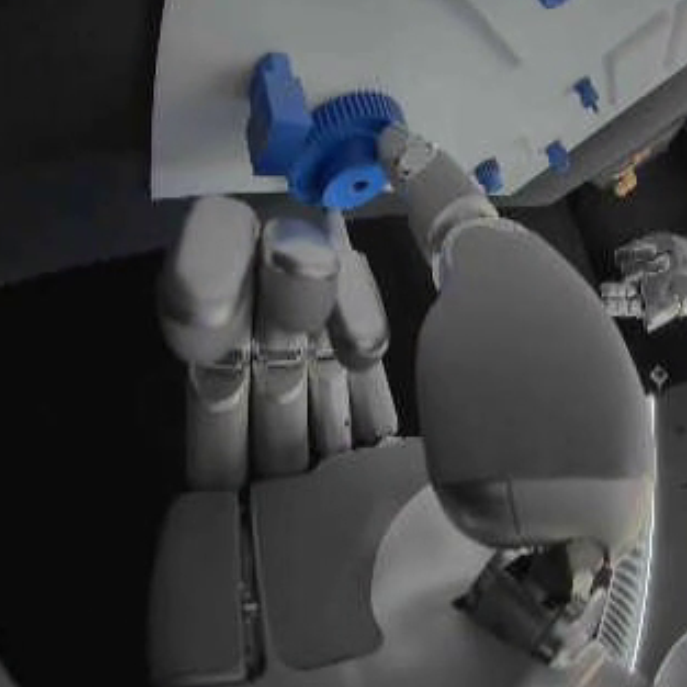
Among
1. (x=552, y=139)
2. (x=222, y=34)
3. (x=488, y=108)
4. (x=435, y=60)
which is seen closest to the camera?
(x=222, y=34)

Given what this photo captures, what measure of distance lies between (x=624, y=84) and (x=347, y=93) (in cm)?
23.2

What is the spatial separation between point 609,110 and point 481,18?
9.72 inches

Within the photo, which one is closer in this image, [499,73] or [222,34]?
[222,34]

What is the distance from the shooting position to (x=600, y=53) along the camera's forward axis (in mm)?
95

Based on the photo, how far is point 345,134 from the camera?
0.11 meters

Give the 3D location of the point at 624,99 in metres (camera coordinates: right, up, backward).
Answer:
(0.272, 0.182, -0.156)

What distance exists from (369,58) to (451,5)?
0.109 ft

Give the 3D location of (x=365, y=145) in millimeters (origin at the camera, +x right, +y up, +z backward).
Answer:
(8, 67, -114)

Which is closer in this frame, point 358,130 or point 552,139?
point 358,130

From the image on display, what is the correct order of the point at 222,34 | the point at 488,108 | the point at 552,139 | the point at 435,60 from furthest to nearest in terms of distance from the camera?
the point at 552,139 → the point at 488,108 → the point at 435,60 → the point at 222,34

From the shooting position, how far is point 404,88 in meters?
0.10

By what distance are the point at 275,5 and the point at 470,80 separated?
3.90 inches

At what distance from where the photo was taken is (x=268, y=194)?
0.16 metres

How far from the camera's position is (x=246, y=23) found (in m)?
0.06

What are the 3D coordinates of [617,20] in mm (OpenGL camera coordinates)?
(141, 132, -68)

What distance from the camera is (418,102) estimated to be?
114 mm

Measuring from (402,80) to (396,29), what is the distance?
0.085 feet

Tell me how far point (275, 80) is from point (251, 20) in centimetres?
1.6

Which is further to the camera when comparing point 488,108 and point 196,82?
point 488,108

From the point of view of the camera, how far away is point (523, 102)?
0.438ft

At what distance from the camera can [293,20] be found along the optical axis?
6.3cm

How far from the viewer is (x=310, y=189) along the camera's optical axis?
0.436ft
